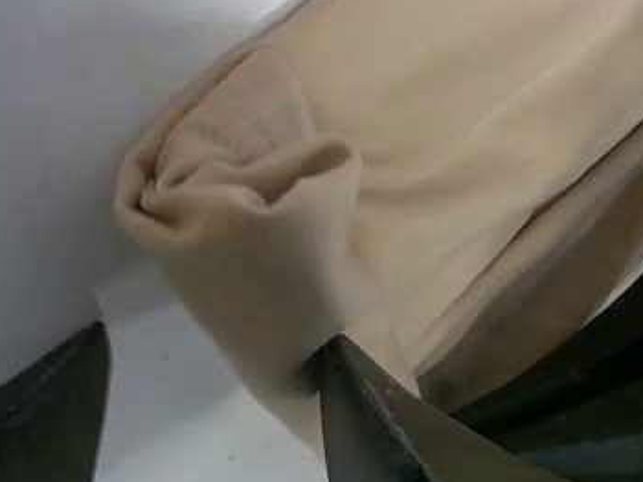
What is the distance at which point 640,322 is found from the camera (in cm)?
20.7

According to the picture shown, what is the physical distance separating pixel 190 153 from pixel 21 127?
3.0cm

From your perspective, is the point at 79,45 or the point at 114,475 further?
the point at 114,475

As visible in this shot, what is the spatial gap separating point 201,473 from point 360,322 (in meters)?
0.07

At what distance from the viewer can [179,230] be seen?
0.421 feet

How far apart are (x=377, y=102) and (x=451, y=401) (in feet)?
0.41

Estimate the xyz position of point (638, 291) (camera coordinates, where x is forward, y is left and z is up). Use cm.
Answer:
(21.3, -8.9, -1.4)

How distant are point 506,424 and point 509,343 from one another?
0.137 ft

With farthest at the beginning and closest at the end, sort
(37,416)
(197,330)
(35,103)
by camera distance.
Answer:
(197,330)
(35,103)
(37,416)

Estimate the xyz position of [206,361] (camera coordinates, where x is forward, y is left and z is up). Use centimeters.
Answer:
(17.6, 2.9, -3.0)

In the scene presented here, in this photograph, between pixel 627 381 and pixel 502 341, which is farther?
pixel 502 341

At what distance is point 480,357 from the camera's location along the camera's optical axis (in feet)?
0.81

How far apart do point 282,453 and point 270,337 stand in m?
0.08

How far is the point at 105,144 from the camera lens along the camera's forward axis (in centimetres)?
13.1

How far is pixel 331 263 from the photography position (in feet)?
0.48

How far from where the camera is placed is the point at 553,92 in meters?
0.21

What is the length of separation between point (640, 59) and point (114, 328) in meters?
0.17

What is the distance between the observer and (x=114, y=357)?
15.6 centimetres

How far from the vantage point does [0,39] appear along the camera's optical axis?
111 millimetres

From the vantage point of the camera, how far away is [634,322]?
0.21 metres

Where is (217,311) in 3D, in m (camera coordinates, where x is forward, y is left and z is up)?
(0.143, 0.021, -0.014)

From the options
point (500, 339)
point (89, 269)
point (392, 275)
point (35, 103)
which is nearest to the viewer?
point (35, 103)

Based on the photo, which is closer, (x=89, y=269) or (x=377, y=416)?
(x=377, y=416)
